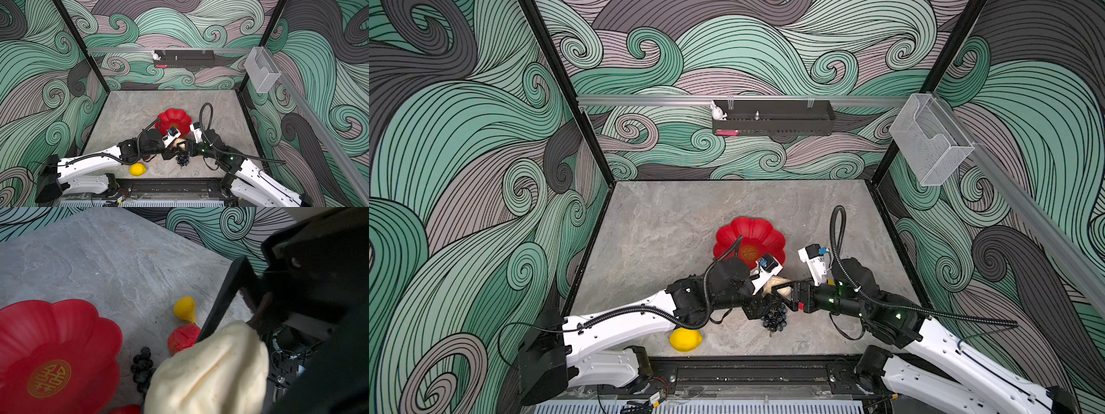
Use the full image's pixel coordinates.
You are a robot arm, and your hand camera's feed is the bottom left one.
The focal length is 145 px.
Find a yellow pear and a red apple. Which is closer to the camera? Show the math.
Yellow pear: at (185, 308), depth ≈ 32.5 cm
Red apple: at (183, 338), depth ≈ 26.4 cm
Compare the depths: 26.4 < 32.5
Answer: red apple
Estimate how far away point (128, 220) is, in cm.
53.5
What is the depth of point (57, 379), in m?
0.252
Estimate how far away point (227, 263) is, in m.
0.511
